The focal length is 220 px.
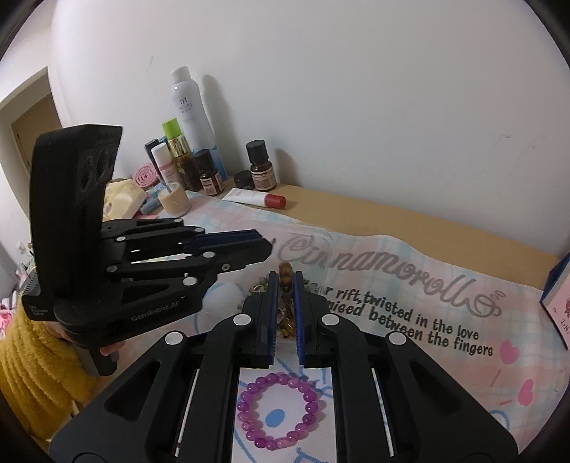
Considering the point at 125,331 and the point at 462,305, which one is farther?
the point at 462,305

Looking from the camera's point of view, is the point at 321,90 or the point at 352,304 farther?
the point at 321,90

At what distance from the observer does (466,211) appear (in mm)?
231

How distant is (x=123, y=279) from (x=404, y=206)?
336mm

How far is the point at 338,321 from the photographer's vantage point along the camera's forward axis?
0.078 meters

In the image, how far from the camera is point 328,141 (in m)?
0.297

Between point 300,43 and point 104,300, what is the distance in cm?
32.7

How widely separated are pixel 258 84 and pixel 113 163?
25.5cm

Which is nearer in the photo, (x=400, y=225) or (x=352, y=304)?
(x=352, y=304)

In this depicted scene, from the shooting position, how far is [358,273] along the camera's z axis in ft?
0.679

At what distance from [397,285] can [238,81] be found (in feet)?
1.187

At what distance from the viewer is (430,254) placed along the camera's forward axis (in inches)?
8.43

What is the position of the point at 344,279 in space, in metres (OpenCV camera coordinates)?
(0.061, 0.054, 0.213)

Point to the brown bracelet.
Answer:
[285, 276]

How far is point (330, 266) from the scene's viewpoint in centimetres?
22.9

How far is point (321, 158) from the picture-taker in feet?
1.056

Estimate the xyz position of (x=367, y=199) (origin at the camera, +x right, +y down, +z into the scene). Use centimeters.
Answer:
(12.9, -4.1, 32.1)

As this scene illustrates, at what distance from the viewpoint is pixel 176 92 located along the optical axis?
288 mm
